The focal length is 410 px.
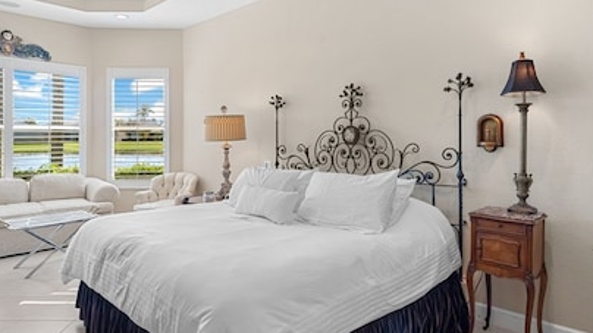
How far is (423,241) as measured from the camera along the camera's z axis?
8.56 feet

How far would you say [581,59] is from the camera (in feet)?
8.37

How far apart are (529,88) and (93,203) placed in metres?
5.01

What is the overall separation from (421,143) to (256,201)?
1417 mm

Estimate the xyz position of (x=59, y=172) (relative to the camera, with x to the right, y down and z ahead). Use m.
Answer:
(-3.36, 0.08, 5.71)

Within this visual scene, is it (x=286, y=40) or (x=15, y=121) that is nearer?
(x=286, y=40)

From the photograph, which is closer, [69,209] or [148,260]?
[148,260]

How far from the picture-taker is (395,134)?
349 cm

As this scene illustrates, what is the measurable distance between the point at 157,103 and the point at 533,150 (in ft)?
16.1

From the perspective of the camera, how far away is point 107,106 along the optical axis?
19.4ft

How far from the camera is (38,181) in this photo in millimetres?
5296

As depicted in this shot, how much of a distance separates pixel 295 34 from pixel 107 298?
3.05m

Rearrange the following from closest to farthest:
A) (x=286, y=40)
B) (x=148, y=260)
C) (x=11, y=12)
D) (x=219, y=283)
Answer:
1. (x=219, y=283)
2. (x=148, y=260)
3. (x=286, y=40)
4. (x=11, y=12)

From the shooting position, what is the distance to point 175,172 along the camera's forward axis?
5.95m

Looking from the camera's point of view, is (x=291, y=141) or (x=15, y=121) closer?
(x=291, y=141)

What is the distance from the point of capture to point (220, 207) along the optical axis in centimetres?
342

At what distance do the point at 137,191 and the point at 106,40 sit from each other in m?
2.27

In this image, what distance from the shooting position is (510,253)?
248cm

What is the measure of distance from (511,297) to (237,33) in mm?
3950

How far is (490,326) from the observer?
2.99 metres

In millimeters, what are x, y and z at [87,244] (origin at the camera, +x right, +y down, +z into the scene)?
(-1369, 504, 2668)

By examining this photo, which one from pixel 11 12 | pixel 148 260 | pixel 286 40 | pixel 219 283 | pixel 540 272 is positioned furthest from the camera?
pixel 11 12

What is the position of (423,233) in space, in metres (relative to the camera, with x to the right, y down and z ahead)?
(0.81, 0.43, 2.66)
